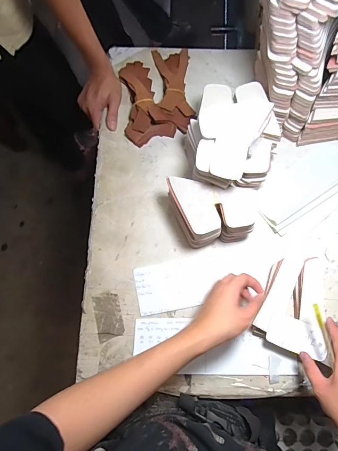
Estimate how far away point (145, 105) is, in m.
0.624
